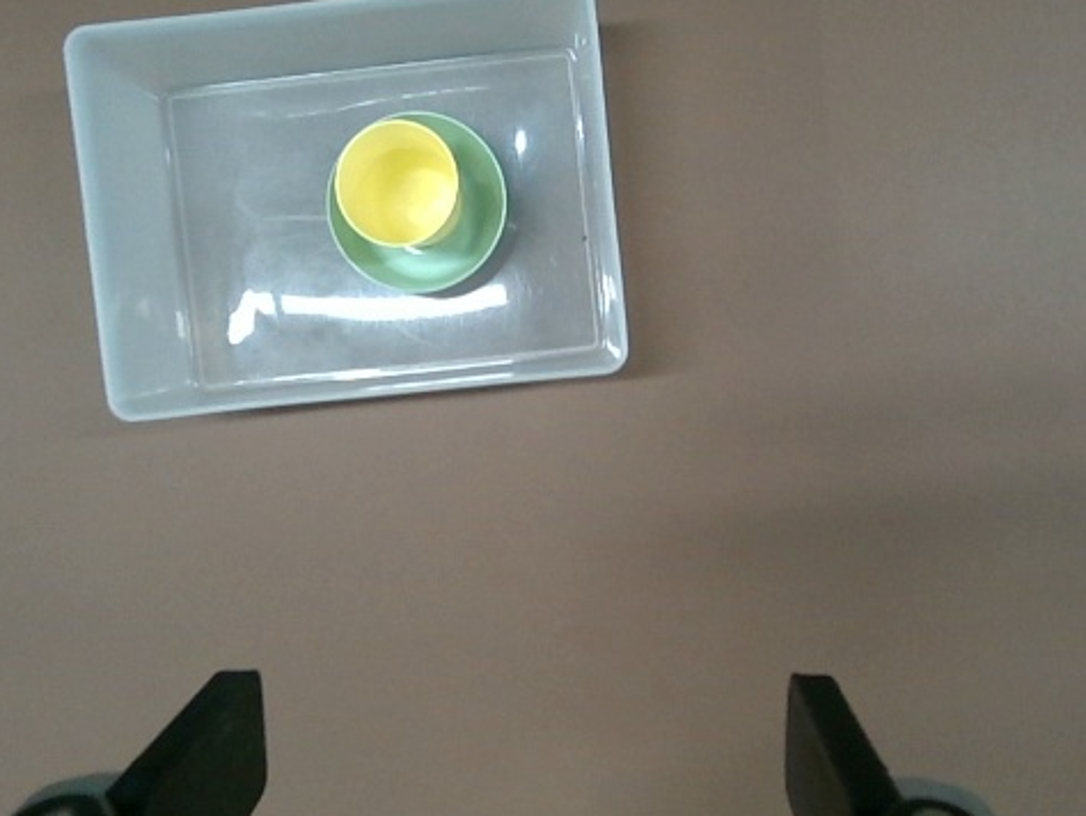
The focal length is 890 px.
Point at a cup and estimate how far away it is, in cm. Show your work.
Location: (395, 182)
Opposite edges: (396, 120), (396, 246)
Span in the image = 246 − 120 = 126 px
Actual span ≈ 7.6 cm
Distance = focal length × actual span / span in the image = 890 × 7.6 / 126 = 53.7 cm
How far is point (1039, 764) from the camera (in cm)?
65.7
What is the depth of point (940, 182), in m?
0.633
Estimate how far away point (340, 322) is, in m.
0.640
